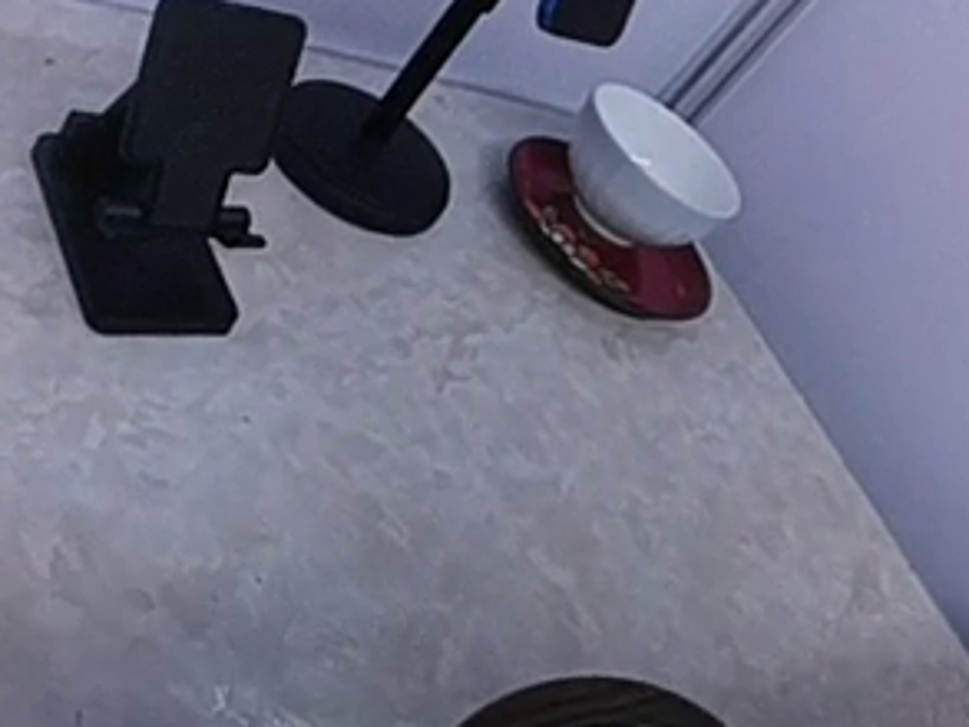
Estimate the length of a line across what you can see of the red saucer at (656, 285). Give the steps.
Physical size ≈ 14.6 cm
Opposite edges: (510, 167), (696, 315)
Size in the image = sqrt((696 - 510)^2 + (315 - 167)^2) = 238 px
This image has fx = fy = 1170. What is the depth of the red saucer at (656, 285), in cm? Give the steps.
Distance = focal length * physical size / size in the image = 1170 * 14.6 / 238 = 71.8 cm
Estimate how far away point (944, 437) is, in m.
0.81
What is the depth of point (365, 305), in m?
0.54
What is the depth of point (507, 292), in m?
0.64
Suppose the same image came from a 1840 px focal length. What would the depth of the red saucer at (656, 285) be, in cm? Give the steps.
Distance = focal length * physical size / size in the image = 1840 * 14.6 / 238 = 112.9 cm
